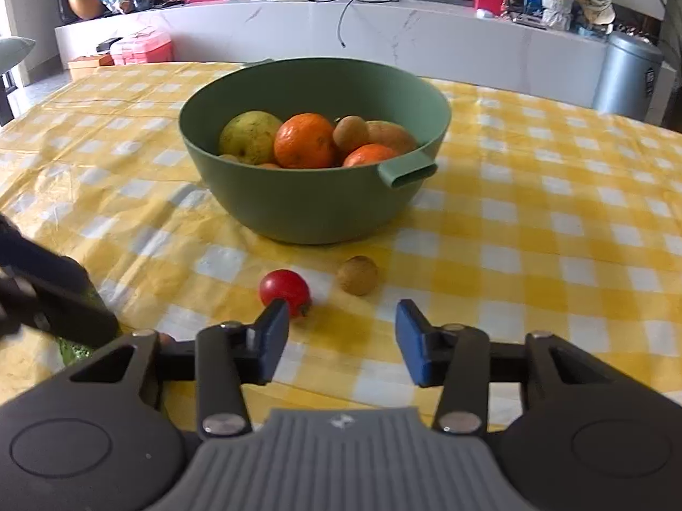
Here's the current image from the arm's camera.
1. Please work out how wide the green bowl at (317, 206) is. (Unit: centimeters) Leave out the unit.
15.0
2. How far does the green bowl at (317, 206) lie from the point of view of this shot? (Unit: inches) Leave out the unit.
9.0
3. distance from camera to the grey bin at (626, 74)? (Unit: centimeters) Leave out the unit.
116.3
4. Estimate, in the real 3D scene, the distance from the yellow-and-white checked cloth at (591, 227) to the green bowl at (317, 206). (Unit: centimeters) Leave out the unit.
23.4
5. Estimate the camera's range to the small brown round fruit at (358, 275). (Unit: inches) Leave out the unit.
9.3
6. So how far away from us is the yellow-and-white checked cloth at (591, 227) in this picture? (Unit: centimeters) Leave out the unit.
29.4
